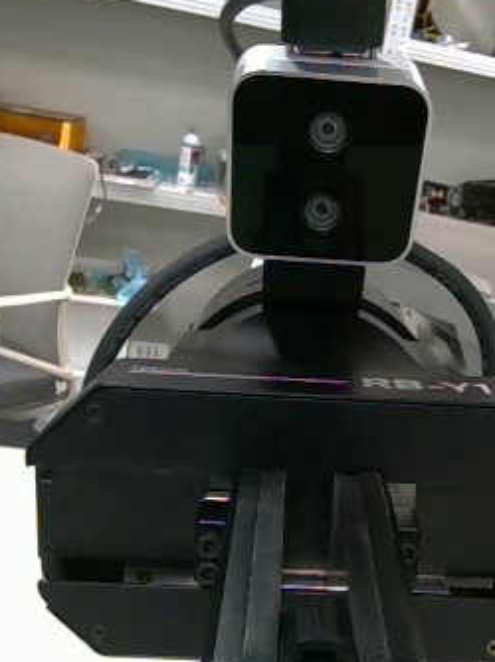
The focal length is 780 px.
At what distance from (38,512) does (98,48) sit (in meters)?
2.624

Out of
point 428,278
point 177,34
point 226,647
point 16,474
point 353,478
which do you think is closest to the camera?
point 226,647

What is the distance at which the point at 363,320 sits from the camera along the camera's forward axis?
20.8 centimetres

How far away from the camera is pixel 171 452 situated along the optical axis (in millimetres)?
163

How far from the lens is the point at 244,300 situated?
0.688 feet

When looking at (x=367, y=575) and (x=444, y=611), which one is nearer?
(x=367, y=575)

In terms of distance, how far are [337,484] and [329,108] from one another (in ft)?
0.252

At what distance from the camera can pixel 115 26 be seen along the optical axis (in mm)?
2572

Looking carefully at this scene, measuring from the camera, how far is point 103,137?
266.8cm

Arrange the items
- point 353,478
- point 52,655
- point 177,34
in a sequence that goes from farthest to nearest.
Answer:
point 177,34
point 52,655
point 353,478

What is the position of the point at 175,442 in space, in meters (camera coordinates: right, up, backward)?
(-0.015, -0.023, -0.162)

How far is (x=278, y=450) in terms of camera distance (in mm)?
160

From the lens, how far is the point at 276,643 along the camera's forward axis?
0.106 metres

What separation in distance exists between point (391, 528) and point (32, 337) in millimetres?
1689

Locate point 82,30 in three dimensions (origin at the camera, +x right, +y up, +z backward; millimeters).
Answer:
(-512, 941, -2570)

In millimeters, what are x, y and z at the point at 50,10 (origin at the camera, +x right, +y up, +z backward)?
(-604, 991, -2551)

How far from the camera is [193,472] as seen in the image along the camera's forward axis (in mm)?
164

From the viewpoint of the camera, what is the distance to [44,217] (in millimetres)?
1797

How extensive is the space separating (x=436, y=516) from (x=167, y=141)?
2622mm

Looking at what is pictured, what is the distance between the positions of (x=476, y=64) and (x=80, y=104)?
1.268 m

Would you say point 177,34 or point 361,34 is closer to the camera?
point 361,34

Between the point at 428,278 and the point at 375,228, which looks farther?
the point at 428,278

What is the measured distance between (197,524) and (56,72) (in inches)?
104.47
